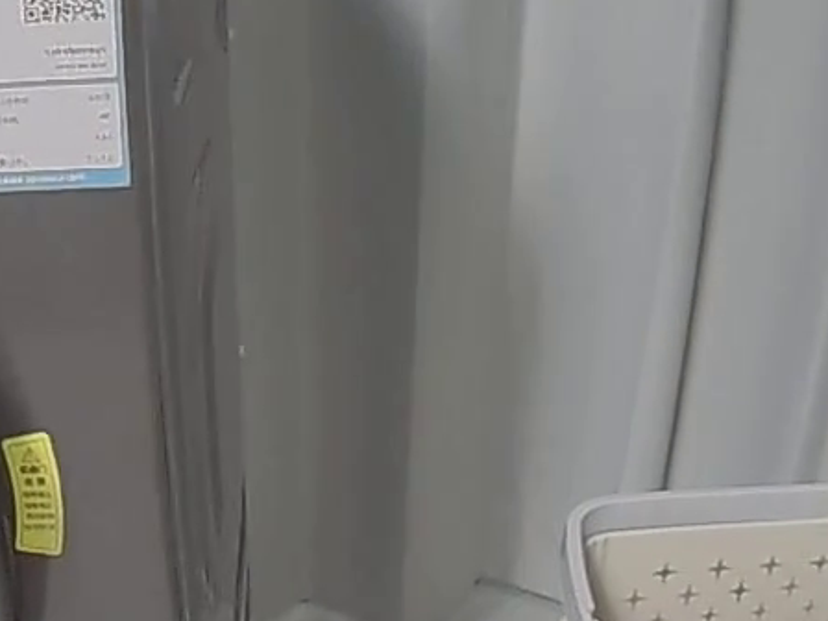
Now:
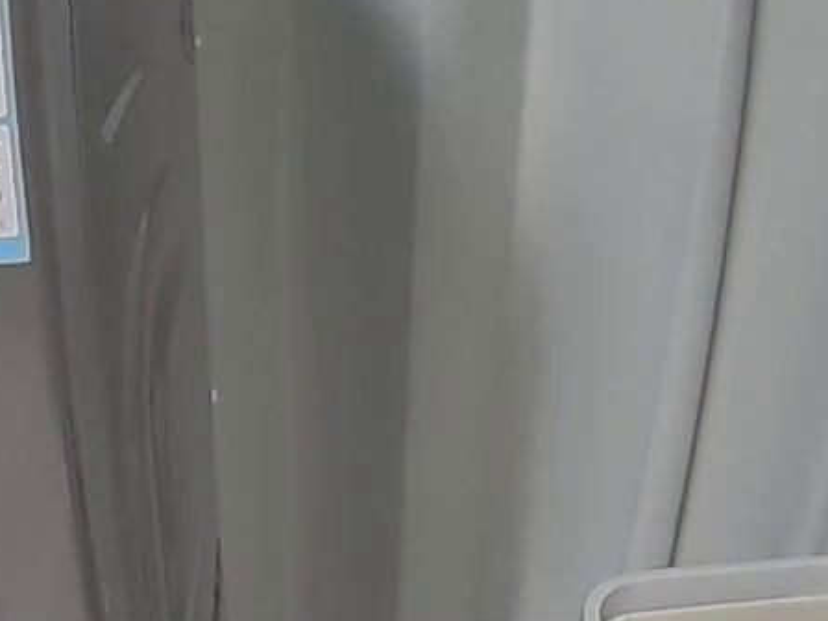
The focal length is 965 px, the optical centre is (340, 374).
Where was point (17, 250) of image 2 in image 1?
[121, 177]
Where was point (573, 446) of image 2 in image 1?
[566, 405]
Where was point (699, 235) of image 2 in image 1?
[678, 209]
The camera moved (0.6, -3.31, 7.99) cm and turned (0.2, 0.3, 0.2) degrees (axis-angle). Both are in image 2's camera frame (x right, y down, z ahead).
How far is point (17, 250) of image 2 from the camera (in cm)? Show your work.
Same point in image 1: (121, 177)
Lens distortion: too large to triangulate
Depth: about 23.4 cm
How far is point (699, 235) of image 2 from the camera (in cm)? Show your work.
Same point in image 1: (678, 209)
Lens distortion: too large to triangulate
Depth: about 74.8 cm
